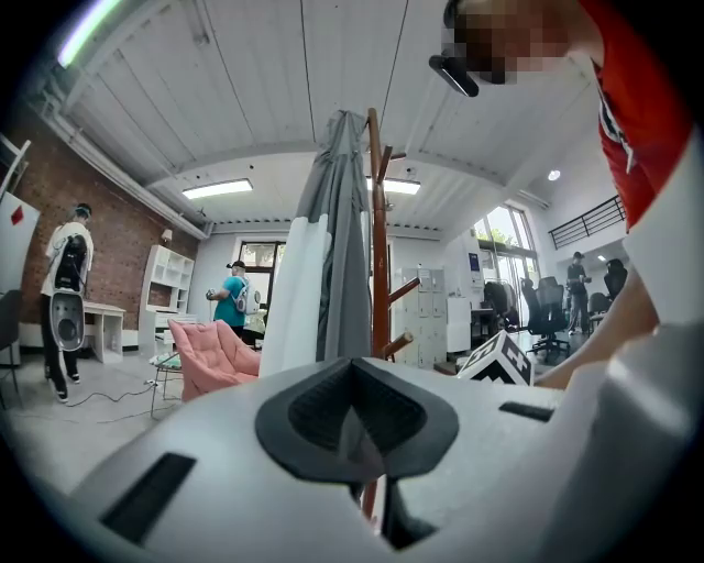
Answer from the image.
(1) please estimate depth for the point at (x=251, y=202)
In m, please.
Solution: 2.80
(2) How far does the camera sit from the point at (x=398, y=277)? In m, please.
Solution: 3.26
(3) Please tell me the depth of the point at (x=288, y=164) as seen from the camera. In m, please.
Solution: 1.98
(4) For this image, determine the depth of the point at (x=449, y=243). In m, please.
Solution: 3.75
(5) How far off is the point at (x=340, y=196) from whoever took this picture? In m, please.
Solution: 0.29
